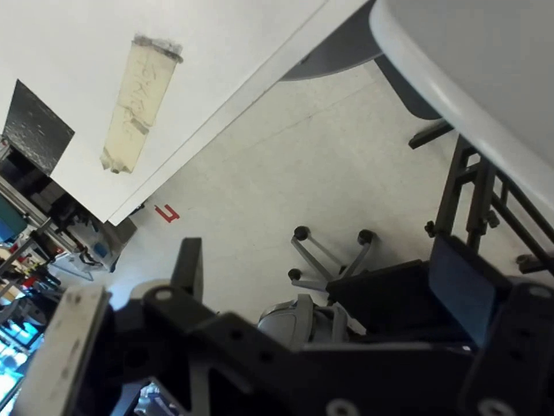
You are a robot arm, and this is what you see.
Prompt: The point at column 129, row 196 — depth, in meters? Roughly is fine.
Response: 0.31

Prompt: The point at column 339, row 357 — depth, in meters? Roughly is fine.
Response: 0.09

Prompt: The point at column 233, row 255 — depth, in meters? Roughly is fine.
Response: 2.68

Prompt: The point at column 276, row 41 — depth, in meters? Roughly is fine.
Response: 0.17

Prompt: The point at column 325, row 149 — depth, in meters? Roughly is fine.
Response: 1.79

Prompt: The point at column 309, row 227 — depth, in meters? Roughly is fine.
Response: 2.19

